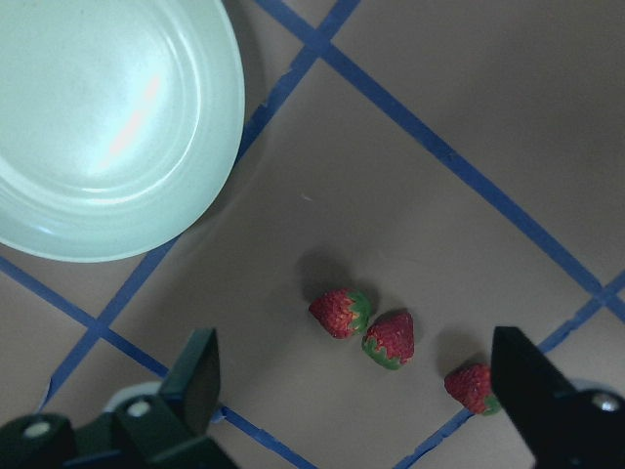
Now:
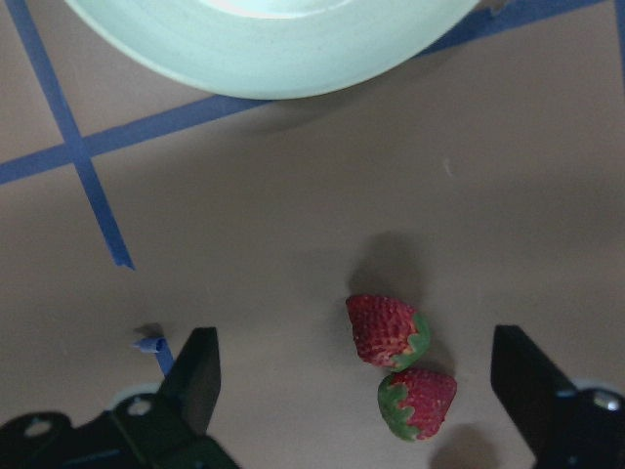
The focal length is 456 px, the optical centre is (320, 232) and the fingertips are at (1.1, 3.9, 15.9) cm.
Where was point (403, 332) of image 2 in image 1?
[344, 307]
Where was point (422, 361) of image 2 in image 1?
[381, 314]
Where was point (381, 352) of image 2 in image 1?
[340, 327]
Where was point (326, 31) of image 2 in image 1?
[185, 176]
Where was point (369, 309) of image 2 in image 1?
[320, 307]
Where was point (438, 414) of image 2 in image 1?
[404, 340]
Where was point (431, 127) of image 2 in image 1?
[280, 183]
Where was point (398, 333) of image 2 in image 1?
[342, 310]
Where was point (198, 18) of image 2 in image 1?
[114, 213]
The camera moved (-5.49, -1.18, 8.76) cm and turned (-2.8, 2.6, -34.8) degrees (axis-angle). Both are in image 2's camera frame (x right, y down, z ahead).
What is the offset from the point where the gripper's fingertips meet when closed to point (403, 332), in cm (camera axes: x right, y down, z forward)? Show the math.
In image 1: (344, 307)
Lens distortion: small
Corrected for the turn = (344, 307) rotated by (2.8, -2.6, 34.8) degrees = (284, 280)
Shift in x = 284 − 403 = -119 px
Pixels from centre = 284 − 320 = -36 px
Depth = (focal length × move right − pixels from centre × move ahead) / shift = (456 × (-5.49) − (-36) × 8.76) / (-119) = (-2503.44 − (-315.36)) / (-119) = -2188.08 / (-119) = 18.4 cm
Right of the camera = (x − centre x) × depth / focal length = (403 − 320) × 18.4 / 456 = 3.3 cm
Down from the camera = (y − centre y) × depth / focal length = (332 − 232) × 18.4 / 456 = 4.0 cm
Offset = (right, down, depth) − fingertips = (3.3, 4.0, 18.4) − (1.1, 3.9, 15.9) = (2.2, 0.1, 2.5) cm
Would closing now pinch that exact spot? no
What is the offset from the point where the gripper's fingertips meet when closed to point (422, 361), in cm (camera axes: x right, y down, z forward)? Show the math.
In image 1: (381, 314)
Lens distortion: small
Corrected for the turn = (381, 314) rotated by (2.8, -2.6, 34.8) degrees = (310, 306)
Shift in x = 310 − 422 = -112 px
Pixels from centre = 310 − 320 = -10 px
Depth = (focal length × move right − pixels from centre × move ahead) / shift = (456 × (-5.49) − (-10) × 8.76) / (-112) = (-2503.44 − (-87.6)) / (-112) = -2415.84 / (-112) = 21.6 cm
Right of the camera = (x − centre x) × depth / focal length = (422 − 320) × 21.6 / 456 = 4.8 cm
Down from the camera = (y − centre y) × depth / focal length = (361 − 232) × 21.6 / 456 = 6.1 cm
Offset = (right, down, depth) − fingertips = (4.8, 6.1, 21.6) − (1.1, 3.9, 15.9) = (3.7, 2.2, 5.7) cm
Would closing now pinch that exact spot? no
